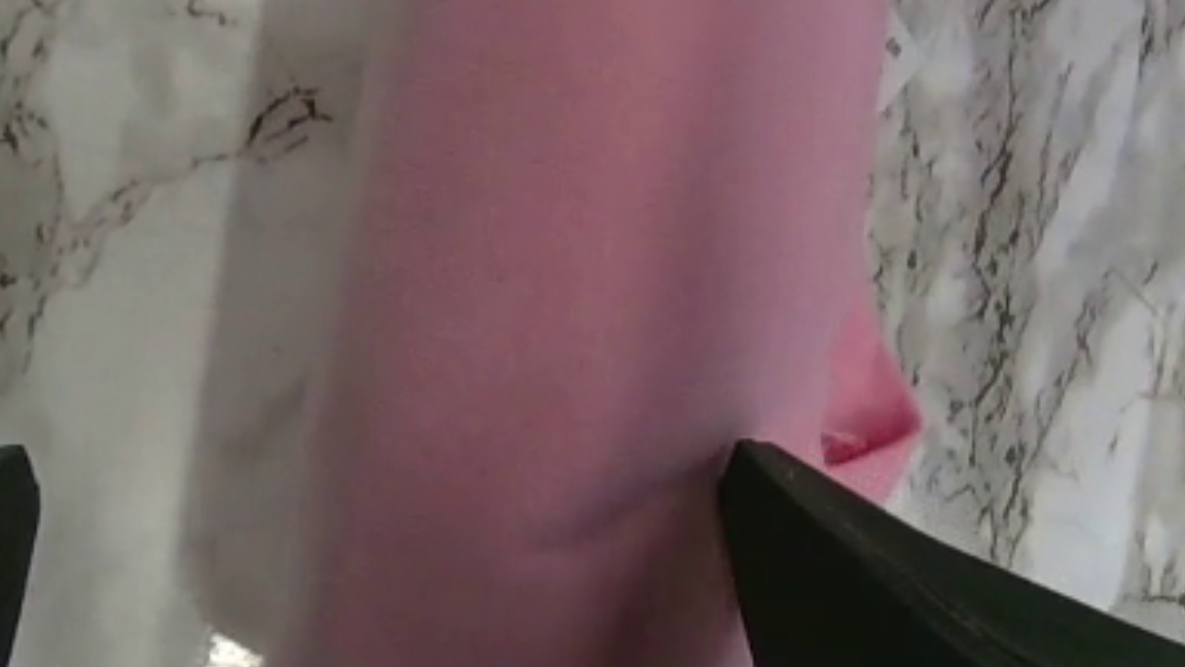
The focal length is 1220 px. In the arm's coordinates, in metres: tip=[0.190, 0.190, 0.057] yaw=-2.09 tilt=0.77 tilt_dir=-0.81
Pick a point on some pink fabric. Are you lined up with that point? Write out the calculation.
Pink fabric: pixel (606, 285)
Where the gripper would land if lowered vertically: (375, 475)
Gap right in the picture ≈ 0.023 m
Gap up in the picture ≈ 0.025 m
Picture right, in the arm's axes = (cos(yaw), sin(yaw)) = (cos(-2.09), sin(-2.09)) = (-0.496, -0.868)
Picture up, in the arm's axes = (-sin(yaw), cos(yaw)) = (0.868, -0.496)
Move = gap right * picture right + gap up * picture up = 0.023 * (-0.496, -0.868) + 0.025 * (0.868, -0.496) = (0.010, -0.032) m
Goal = tip + move = (0.190, 0.190) + (0.010, -0.032) = (0.200, 0.158) m
Length of the move = sqrt(0.010^2 + (-0.032)^2) = 0.034 m
Lined up (within 0.02 m)? 0.034 >= 0.02, so no
